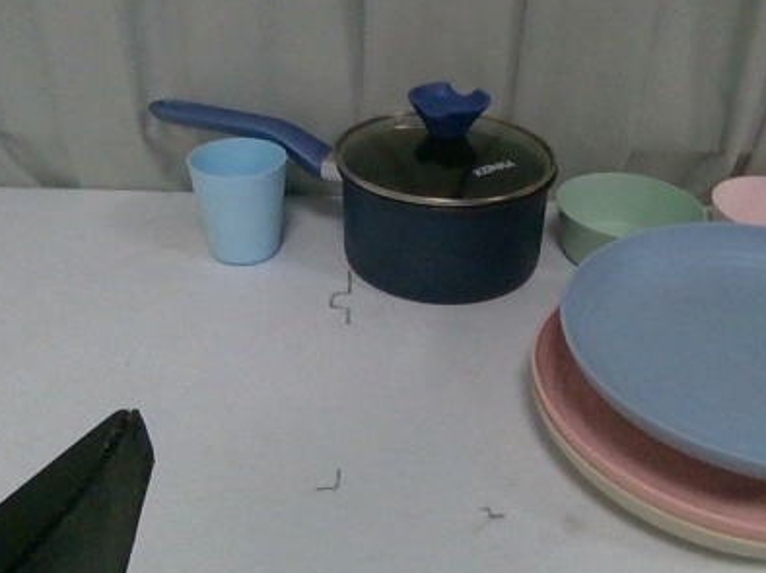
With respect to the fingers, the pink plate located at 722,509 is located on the right.
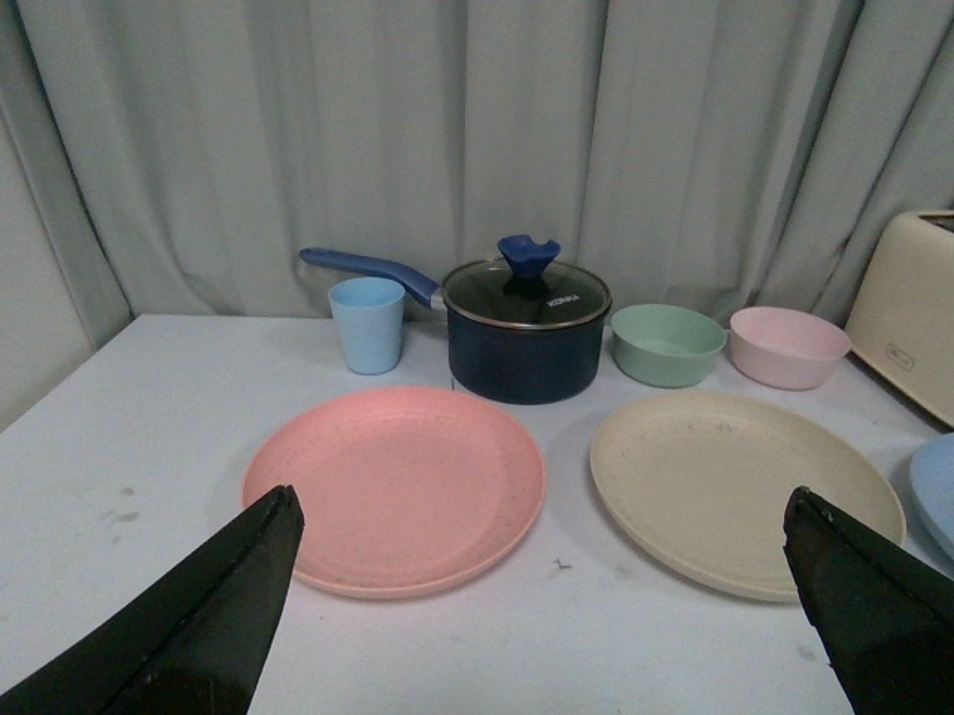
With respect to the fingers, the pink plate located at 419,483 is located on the left.
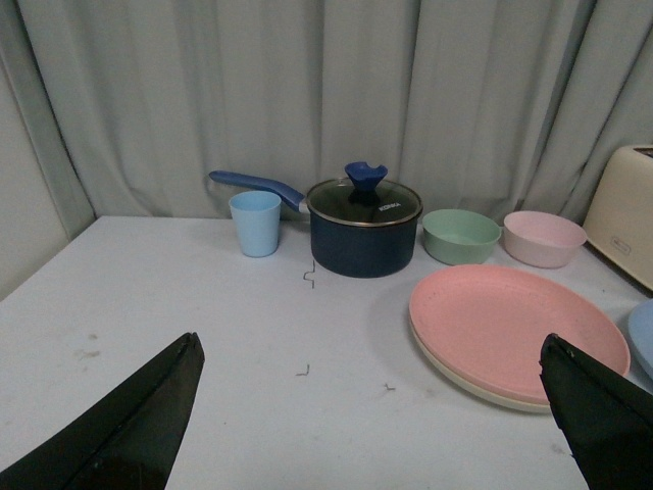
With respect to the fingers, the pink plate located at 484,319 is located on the right.
